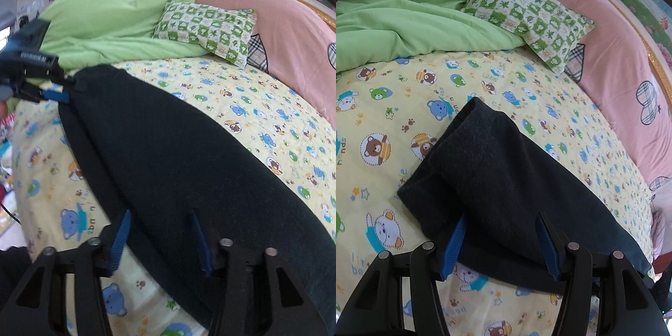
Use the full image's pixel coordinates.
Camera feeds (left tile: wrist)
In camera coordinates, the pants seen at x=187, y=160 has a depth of 15.8 centimetres.
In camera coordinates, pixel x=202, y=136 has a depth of 17.2 centimetres.
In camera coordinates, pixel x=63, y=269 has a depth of 5.7 centimetres.
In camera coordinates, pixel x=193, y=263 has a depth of 10.6 centimetres.
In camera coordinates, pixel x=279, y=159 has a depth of 20.4 centimetres.
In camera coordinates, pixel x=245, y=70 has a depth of 40.0 centimetres.
